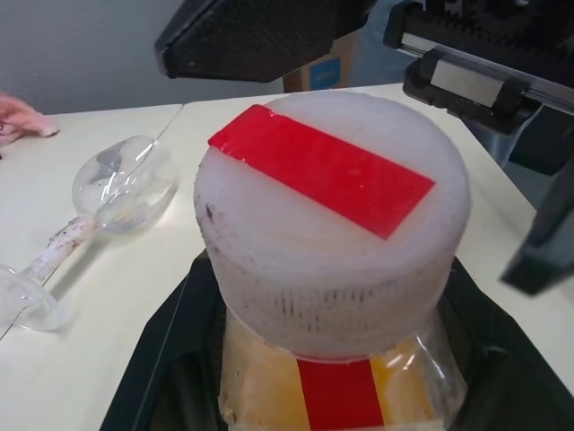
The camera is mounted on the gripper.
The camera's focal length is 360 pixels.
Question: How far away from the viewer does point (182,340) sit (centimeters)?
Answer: 6.0 centimeters

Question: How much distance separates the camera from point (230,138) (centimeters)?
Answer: 6.5 centimeters

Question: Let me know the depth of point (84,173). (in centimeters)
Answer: 29.6 centimeters

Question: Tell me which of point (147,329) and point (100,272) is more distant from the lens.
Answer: Point (100,272)

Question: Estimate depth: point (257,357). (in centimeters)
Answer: 6.2 centimeters

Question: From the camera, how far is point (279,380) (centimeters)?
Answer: 6.0 centimeters

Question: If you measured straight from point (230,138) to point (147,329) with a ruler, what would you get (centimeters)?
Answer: 3.8 centimeters

